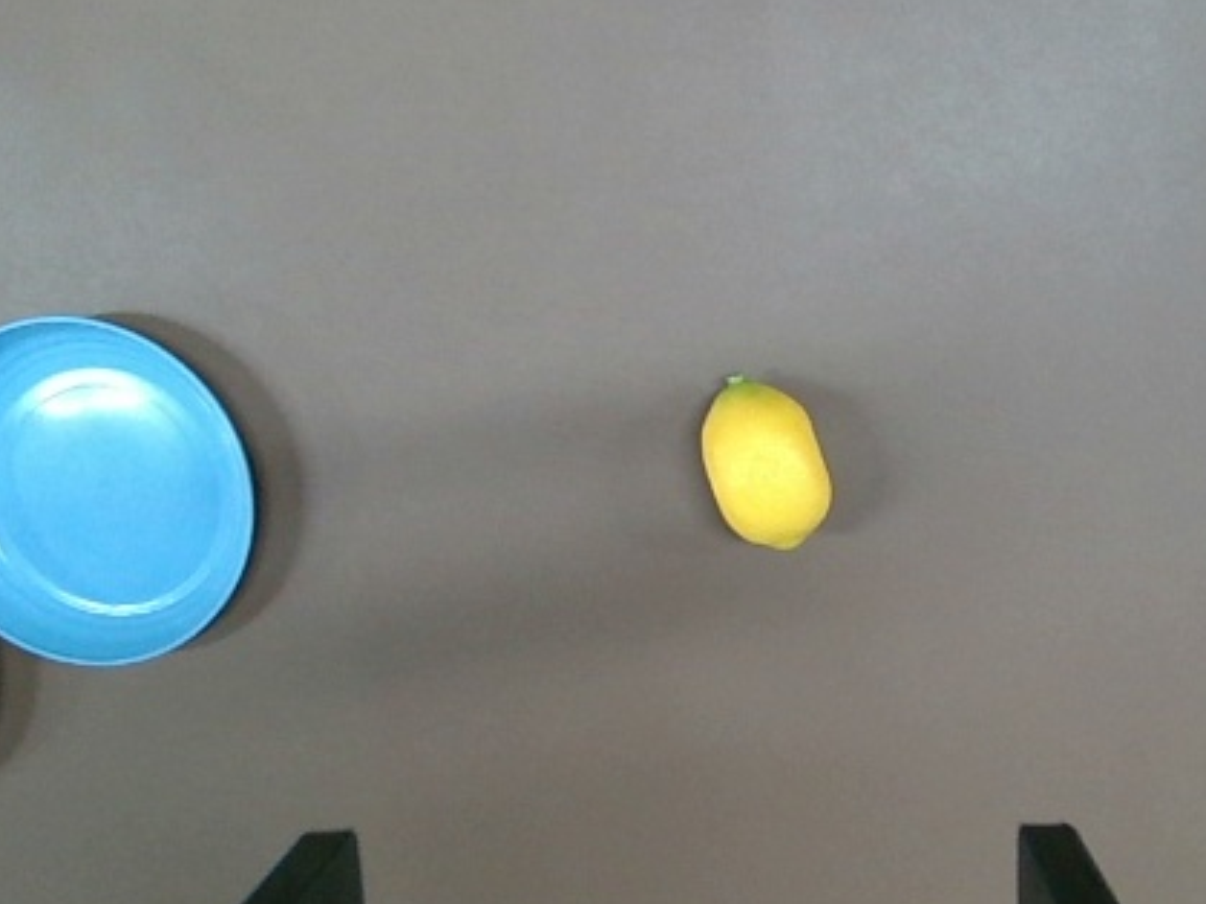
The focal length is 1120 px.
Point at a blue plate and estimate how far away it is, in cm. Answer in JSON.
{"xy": [84, 490], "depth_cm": 61.8}
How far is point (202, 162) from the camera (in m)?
0.593
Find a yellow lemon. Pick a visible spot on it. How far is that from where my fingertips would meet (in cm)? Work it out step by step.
Where the fingertips would meet: at (693, 842), depth ≈ 16.4 cm
Yellow lemon: at (767, 464), depth ≈ 54.3 cm
Ahead = object depth − fingertip depth = 54.3 − 16.4 = 37.9 cm
Right of the fingertips ≈ 1.1 cm
Down from the fingertips ≈ -4.6 cm
Total distance = √(ahead² + right² + down²) = √(37.9² + 1.1² + (-4.6)²) = 38.2 cm
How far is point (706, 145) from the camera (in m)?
0.575
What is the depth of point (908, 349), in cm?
58.7
